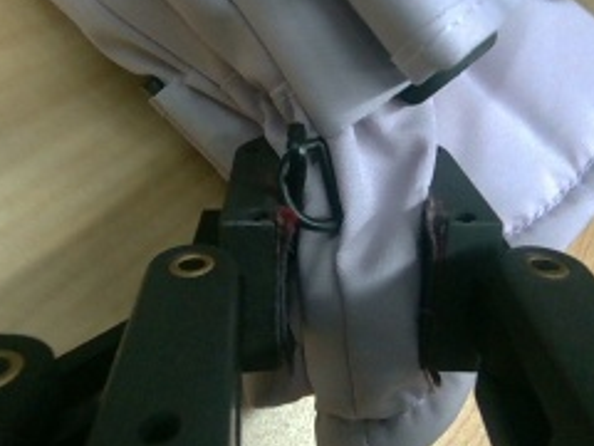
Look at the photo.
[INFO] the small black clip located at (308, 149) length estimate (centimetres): 1.8
